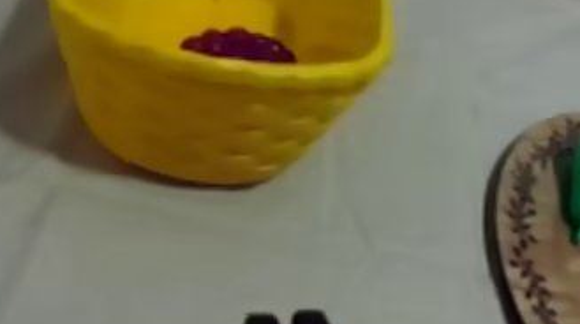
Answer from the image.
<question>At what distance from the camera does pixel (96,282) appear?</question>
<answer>Around 344 millimeters.</answer>
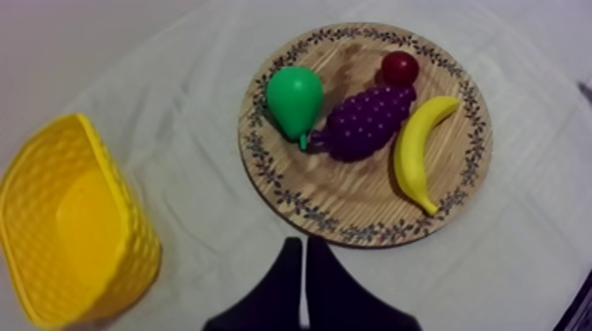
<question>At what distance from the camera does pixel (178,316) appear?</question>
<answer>Around 358 millimeters.</answer>
